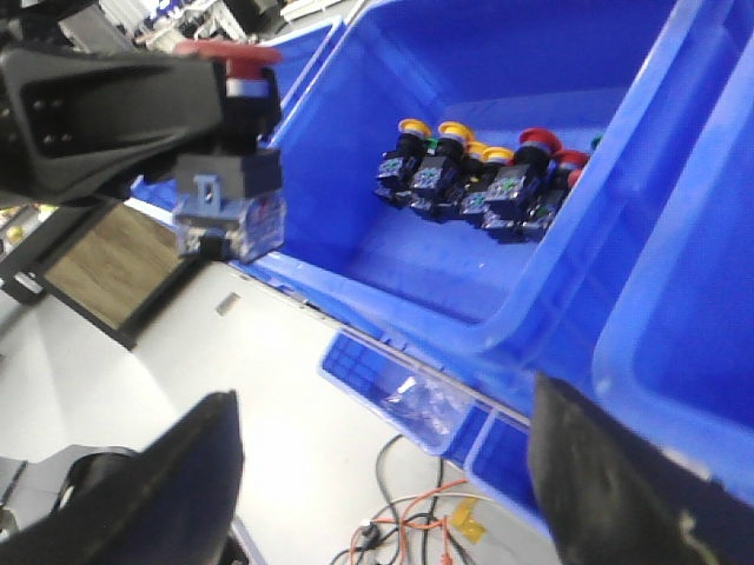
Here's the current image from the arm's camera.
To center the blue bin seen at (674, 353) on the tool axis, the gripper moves 12.0 cm right and 4.6 cm down.
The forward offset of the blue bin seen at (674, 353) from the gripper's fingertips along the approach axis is 11.7 cm.
